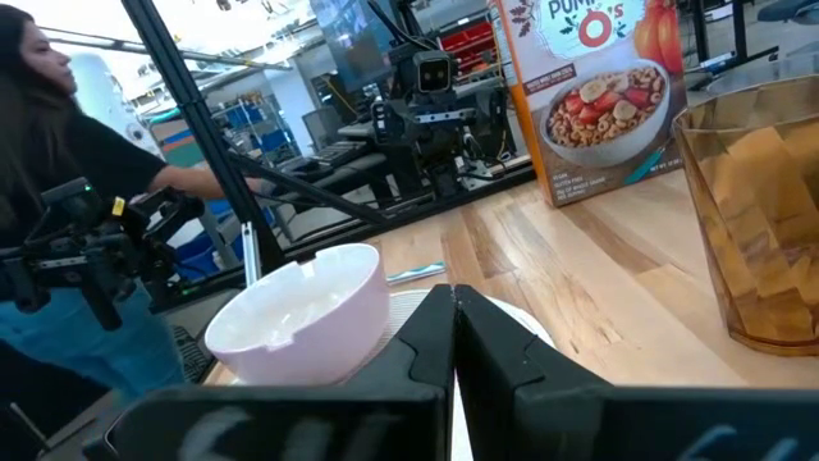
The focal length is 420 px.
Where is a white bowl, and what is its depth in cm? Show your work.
Pixel: (602, 155)
Opposite edges: (543, 138), (670, 95)
Apparent span = √((670 - 543)² + (138 - 95)²) = 134 px
Real span ≈ 18.9 cm
Depth = focal length × real span / apparent span = 420 × 18.9 / 134 = 59.2 cm
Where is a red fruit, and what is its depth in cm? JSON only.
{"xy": [604, 103], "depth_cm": 56.5}
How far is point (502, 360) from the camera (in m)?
0.066
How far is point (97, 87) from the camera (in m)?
3.816
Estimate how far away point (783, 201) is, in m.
0.227
